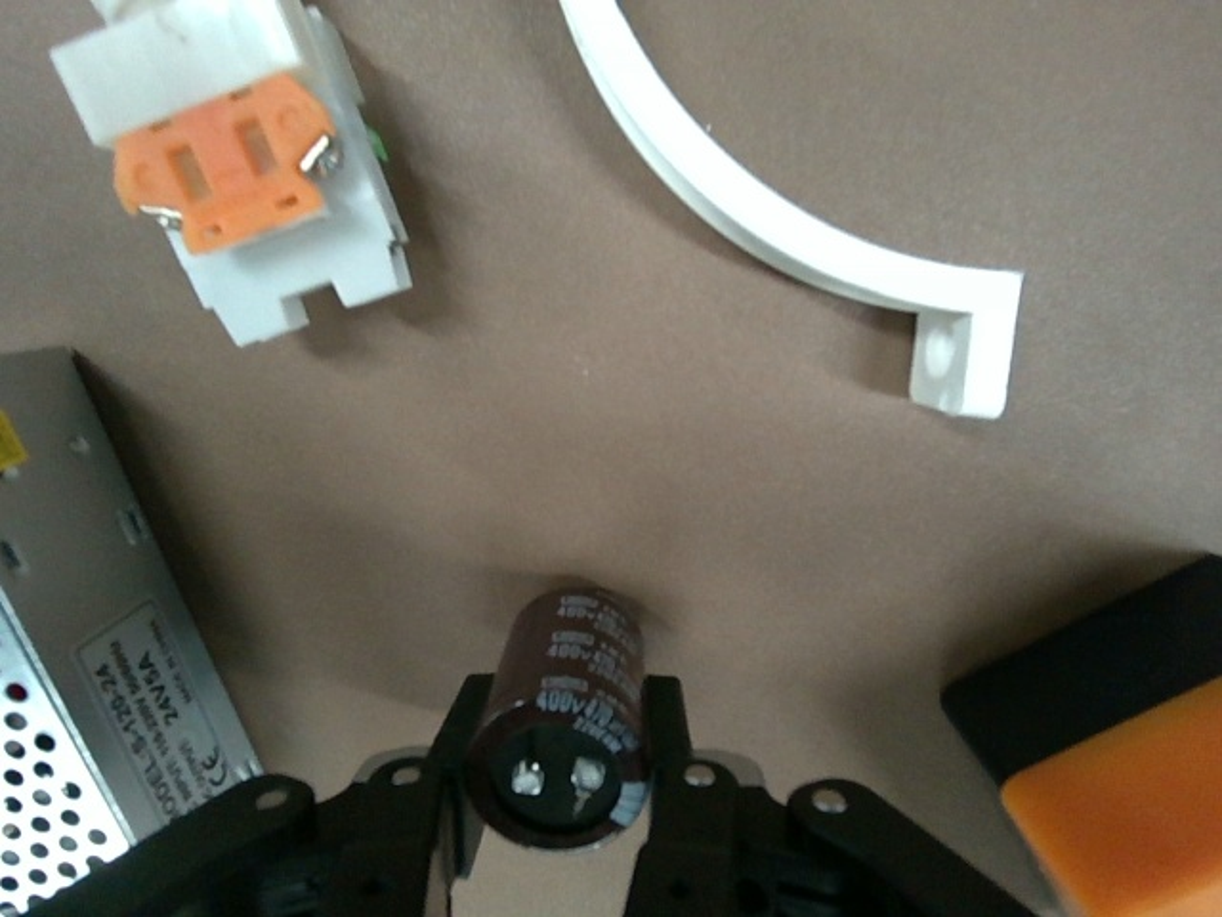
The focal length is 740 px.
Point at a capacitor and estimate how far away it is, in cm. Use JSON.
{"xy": [575, 711], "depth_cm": 11.9}
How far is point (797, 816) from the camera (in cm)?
10.7
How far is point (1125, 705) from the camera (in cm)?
14.2
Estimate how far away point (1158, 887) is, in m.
0.118
